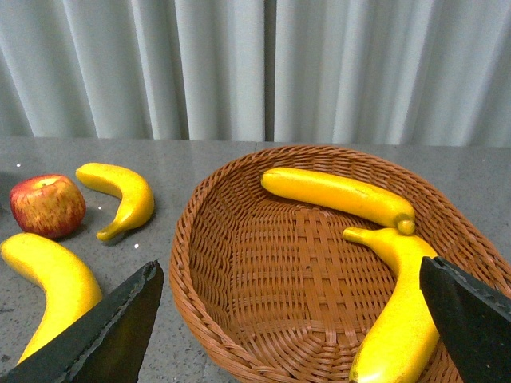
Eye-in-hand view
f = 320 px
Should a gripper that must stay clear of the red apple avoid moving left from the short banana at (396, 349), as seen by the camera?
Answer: yes
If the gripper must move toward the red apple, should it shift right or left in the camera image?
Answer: left
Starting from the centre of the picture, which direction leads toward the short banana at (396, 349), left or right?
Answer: right
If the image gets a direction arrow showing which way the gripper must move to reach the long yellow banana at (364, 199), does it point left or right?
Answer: right
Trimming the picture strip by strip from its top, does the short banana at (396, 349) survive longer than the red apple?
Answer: yes
